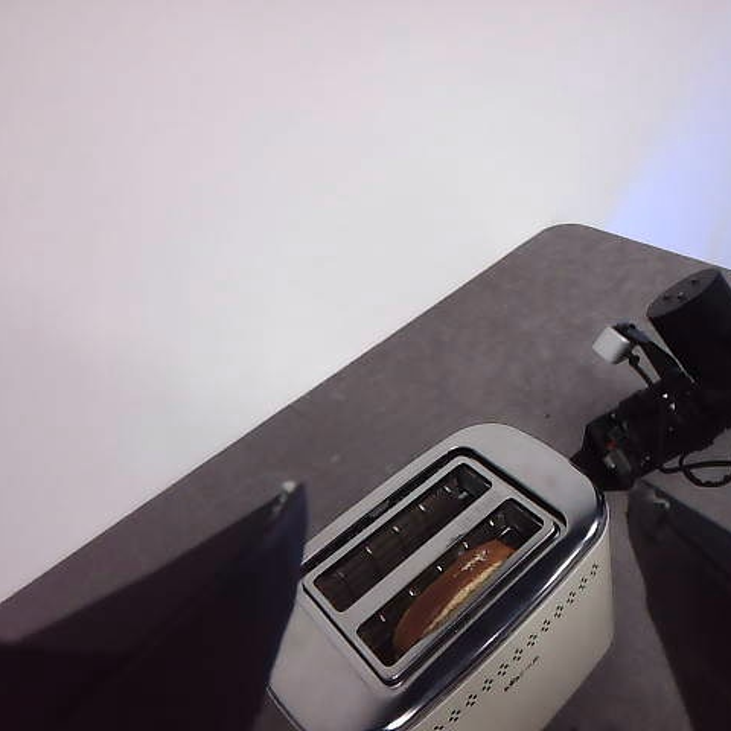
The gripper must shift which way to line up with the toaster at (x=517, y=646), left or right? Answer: right
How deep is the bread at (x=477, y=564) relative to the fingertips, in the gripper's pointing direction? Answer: 269 millimetres
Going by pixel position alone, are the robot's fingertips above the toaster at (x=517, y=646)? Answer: yes
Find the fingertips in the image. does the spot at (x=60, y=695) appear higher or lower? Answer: lower
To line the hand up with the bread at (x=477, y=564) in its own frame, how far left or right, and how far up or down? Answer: right 5 millimetres, then down 212 millimetres
